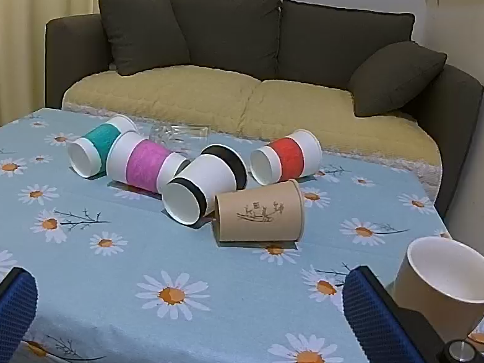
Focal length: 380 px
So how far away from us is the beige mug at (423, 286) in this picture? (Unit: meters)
0.251 meters
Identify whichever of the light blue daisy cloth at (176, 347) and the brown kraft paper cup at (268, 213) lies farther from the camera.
The brown kraft paper cup
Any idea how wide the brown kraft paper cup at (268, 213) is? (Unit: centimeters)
5.7 centimeters
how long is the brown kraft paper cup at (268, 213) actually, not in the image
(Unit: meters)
0.091 meters
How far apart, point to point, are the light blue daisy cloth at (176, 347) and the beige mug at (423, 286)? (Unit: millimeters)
204 millimeters
